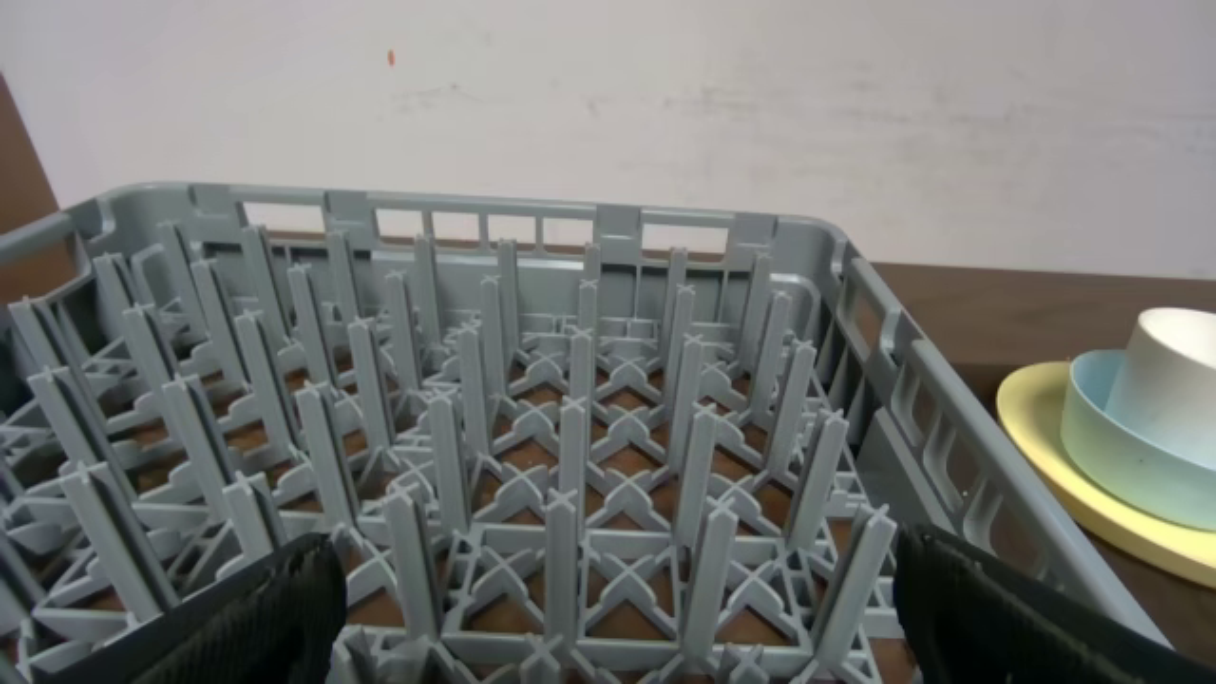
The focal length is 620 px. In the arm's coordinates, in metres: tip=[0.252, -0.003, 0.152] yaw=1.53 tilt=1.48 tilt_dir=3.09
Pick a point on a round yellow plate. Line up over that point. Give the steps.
Round yellow plate: at (1167, 544)
Spot straight below the gripper: below the image
Offset right in the image ≈ 0.281 m
Offset up in the image ≈ 0.139 m
Image right, in the arm's axes = (cos(yaw), sin(yaw)) = (cos(1.53), sin(1.53)) = (0.041, 0.999)
Image up, in the arm's axes = (-sin(yaw), cos(yaw)) = (-0.999, 0.041)
Move = offset right * image right + offset up * image up = 0.281 * (0.041, 0.999) + 0.139 * (-0.999, 0.041) = (-0.127, 0.286) m
Goal = tip + move = (0.252, -0.003) + (-0.127, 0.286) = (0.125, 0.283) m
Distance to move = sqrt((-0.127)^2 + 0.286^2) = 0.313 m
Lined up before the move (within 0.02 m)? 0.313 >= 0.02, so no
